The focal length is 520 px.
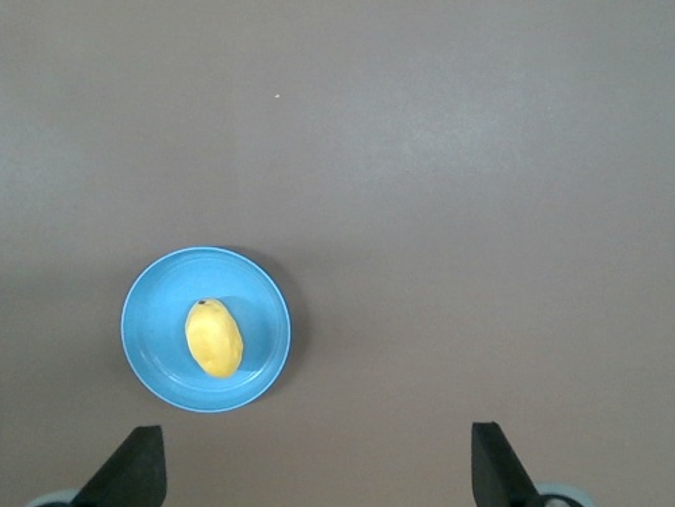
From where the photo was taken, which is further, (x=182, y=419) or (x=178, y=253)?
(x=182, y=419)

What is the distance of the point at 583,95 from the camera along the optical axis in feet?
1.92

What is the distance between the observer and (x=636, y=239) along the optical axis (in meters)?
0.60

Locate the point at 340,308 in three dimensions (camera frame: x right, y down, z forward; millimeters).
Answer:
(4, 66, 626)

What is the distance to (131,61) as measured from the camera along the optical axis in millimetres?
594

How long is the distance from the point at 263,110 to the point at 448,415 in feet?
1.40

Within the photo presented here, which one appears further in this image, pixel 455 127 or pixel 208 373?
pixel 208 373

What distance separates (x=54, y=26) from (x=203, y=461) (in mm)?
542

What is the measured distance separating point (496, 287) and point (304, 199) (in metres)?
0.25

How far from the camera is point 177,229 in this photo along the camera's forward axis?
619 millimetres

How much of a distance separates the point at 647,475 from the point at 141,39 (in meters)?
0.80

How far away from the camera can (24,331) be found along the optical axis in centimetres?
64.0

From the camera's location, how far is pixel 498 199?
0.60 m

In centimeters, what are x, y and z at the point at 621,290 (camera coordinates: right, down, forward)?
(34.0, 4.4, 61.3)

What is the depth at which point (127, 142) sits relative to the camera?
1.990ft

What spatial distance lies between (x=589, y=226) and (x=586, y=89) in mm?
157

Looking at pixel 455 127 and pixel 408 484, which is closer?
pixel 455 127

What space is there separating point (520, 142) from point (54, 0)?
1.815 ft

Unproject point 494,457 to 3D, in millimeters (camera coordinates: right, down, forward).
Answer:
(38, 50, 127)

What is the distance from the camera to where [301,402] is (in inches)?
25.30

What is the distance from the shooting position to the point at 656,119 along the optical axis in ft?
1.92
